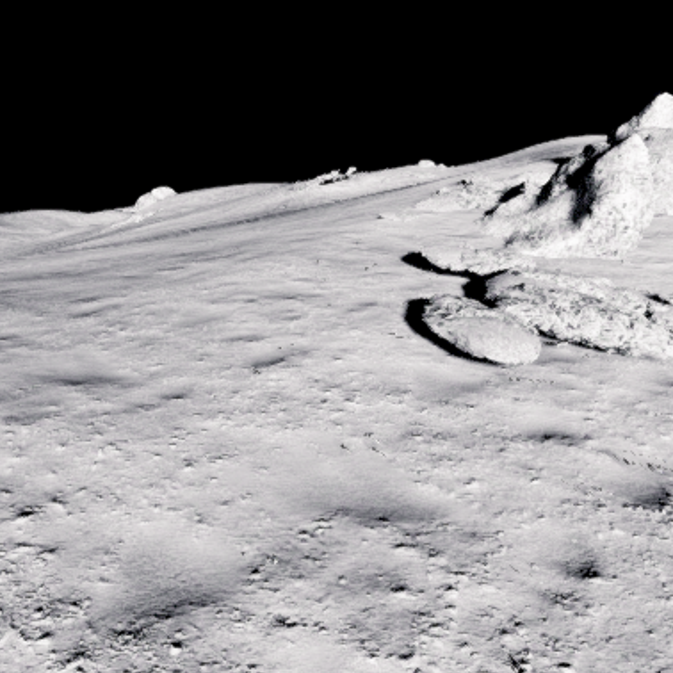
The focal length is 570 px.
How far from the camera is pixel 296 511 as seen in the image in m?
4.33

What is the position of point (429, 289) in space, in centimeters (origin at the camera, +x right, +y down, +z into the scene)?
(161, -83, 1030)

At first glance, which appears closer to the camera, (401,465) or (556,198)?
(401,465)

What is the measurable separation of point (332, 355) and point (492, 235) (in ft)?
27.9

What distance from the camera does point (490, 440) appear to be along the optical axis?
571 centimetres

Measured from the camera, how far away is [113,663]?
9.64 ft

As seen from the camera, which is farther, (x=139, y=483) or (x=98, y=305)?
(x=98, y=305)

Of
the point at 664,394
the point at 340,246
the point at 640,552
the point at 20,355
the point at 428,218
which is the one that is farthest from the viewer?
the point at 428,218

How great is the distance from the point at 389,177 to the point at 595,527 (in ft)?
163

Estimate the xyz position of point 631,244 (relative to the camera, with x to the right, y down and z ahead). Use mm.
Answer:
(6267, -1971, 12948)

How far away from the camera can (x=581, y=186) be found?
1344cm

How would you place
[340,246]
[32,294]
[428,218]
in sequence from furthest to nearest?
[428,218] → [340,246] → [32,294]

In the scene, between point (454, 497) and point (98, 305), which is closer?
point (454, 497)

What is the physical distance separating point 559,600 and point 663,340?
17.0ft

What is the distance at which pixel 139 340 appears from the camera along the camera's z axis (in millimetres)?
8085

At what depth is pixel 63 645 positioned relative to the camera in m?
3.00

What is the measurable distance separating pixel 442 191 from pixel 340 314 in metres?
10.6

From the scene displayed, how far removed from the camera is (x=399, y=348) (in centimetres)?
772

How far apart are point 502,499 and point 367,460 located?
3.78 ft

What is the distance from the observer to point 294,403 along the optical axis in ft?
20.1

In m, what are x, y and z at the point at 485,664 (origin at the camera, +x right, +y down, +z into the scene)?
(0.79, 1.79, 3.18)

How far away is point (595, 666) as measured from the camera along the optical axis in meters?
3.25

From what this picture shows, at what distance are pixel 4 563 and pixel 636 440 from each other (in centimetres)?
567
